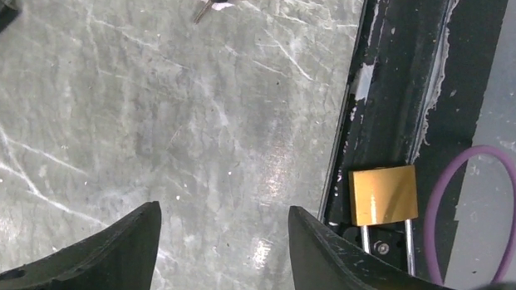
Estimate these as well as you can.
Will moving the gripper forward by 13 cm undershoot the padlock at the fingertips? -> no
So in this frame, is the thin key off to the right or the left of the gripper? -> left
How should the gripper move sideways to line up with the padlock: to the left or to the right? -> right
